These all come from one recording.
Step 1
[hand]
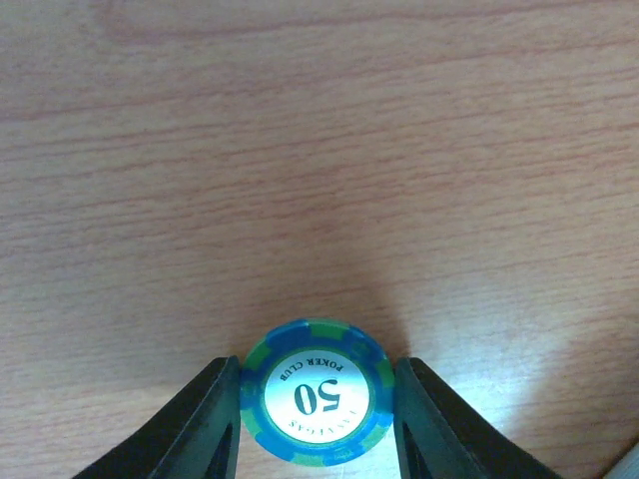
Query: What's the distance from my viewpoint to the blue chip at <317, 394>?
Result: 90 millimeters
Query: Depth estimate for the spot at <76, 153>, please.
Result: 88 millimeters
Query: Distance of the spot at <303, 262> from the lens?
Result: 92 millimeters
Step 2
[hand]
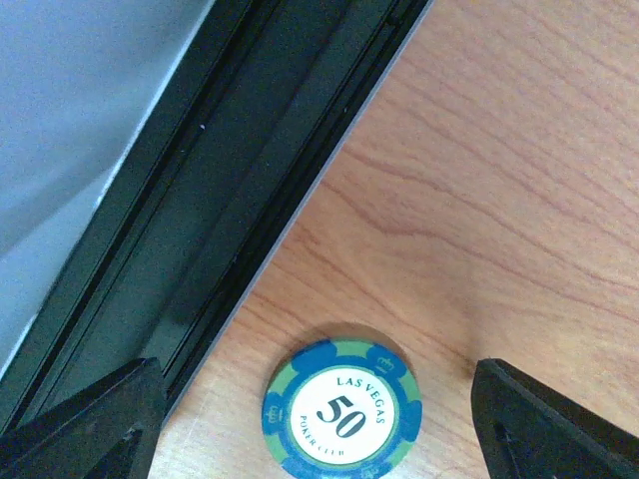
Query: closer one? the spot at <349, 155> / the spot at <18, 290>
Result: The spot at <349, 155>
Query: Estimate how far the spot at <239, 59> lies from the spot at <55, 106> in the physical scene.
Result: 57 millimeters
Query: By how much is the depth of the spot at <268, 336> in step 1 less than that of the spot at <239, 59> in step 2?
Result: 29 millimeters
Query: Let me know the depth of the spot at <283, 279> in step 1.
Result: 93 millimeters
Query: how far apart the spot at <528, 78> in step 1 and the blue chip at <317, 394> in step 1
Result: 84 millimeters
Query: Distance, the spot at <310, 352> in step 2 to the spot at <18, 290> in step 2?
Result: 91 millimeters
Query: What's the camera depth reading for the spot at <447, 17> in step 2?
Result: 85 millimeters
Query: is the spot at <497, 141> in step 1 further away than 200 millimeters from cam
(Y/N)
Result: N
